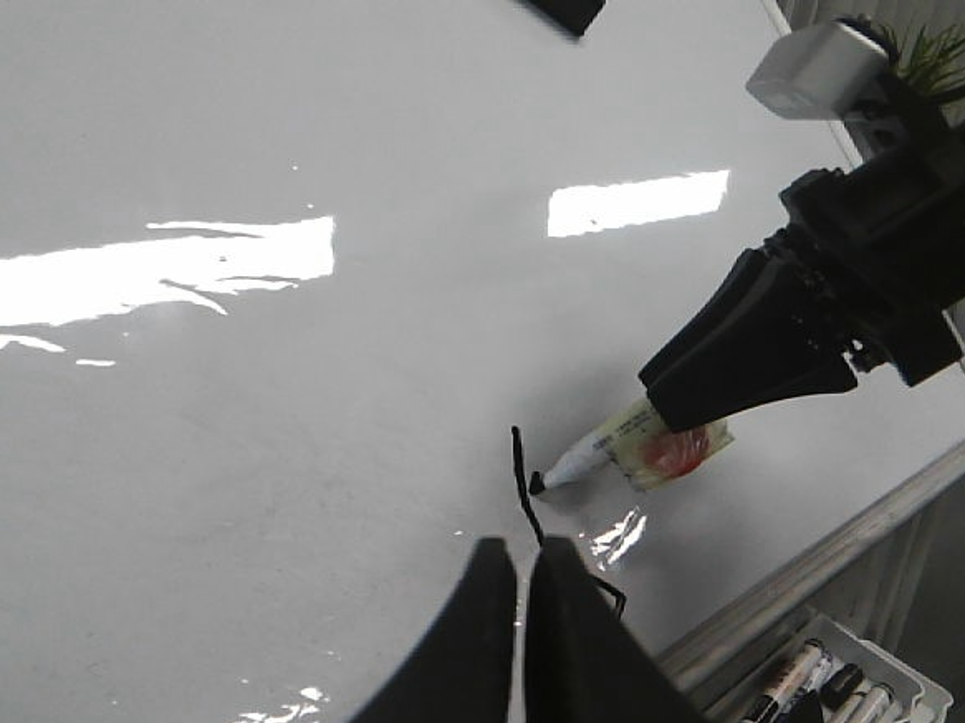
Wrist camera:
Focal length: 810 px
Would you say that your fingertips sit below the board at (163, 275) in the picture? yes
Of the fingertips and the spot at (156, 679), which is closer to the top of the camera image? the fingertips
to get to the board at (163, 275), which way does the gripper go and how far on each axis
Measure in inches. 4.7 inches to the left, 0.1 inches up and 6.8 inches forward
